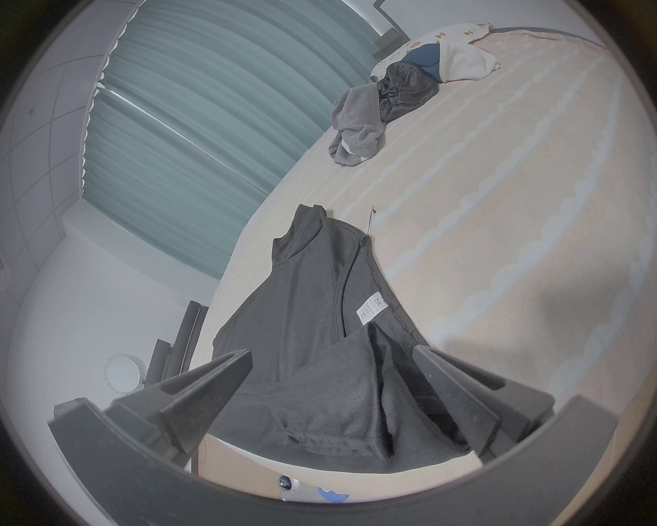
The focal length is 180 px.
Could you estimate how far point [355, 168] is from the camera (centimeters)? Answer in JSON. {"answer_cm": 35.2}
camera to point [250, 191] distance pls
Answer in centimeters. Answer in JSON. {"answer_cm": 158.2}
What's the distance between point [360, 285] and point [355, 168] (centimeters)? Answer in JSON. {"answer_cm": 27.7}
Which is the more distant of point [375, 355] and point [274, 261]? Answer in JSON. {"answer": "point [274, 261]"}
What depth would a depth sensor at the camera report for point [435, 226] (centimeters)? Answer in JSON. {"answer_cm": 15.8}
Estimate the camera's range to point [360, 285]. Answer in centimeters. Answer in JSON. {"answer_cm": 19.6}
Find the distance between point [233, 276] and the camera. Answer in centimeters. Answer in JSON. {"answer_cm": 78.9}
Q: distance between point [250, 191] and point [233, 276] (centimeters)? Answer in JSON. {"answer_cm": 114.2}
